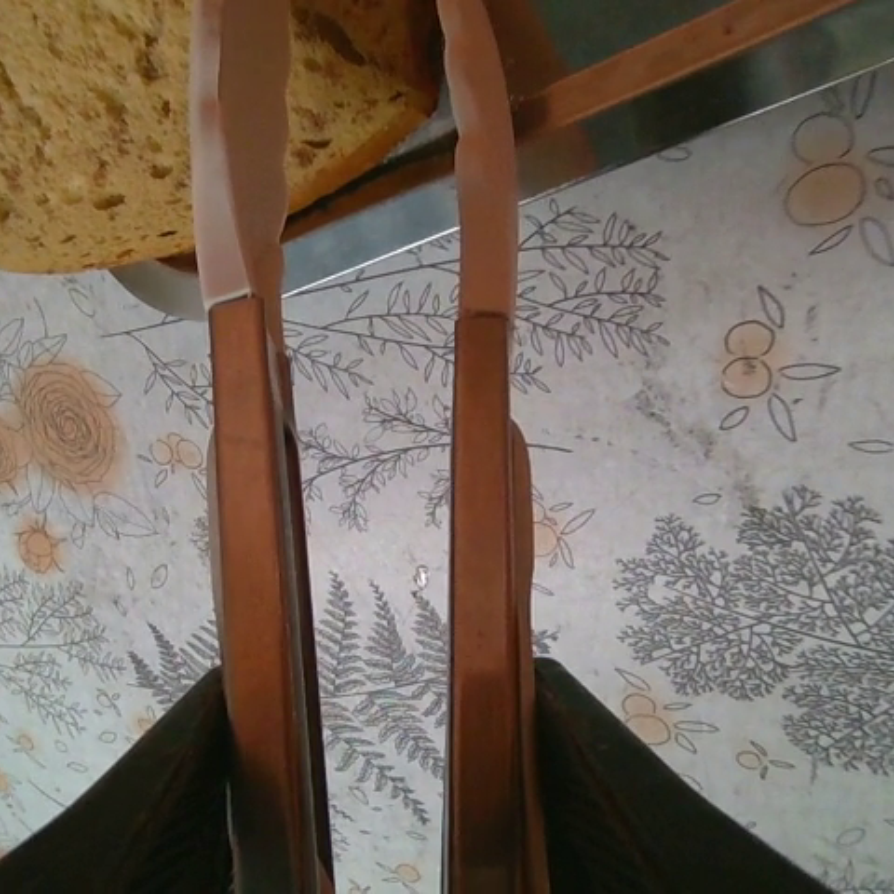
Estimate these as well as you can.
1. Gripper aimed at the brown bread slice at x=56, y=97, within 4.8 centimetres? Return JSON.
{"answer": false}
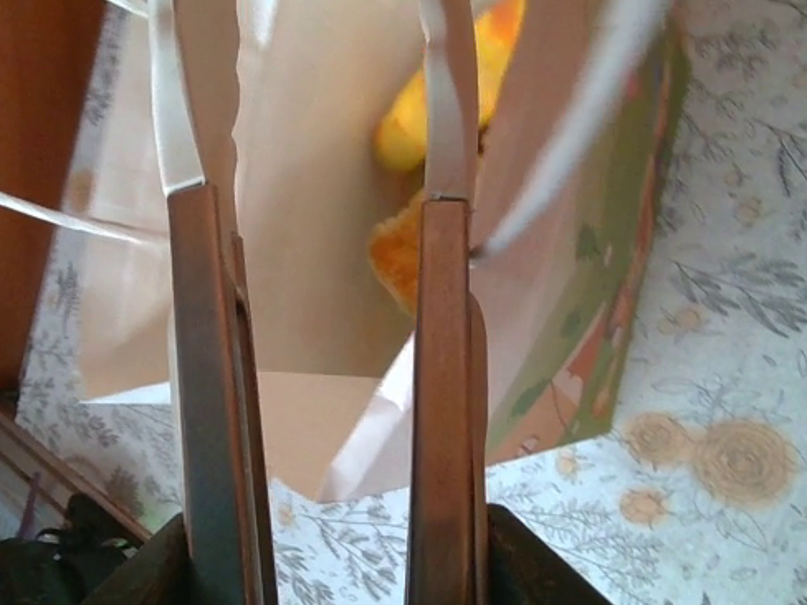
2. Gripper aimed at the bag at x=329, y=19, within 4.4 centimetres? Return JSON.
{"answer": false}
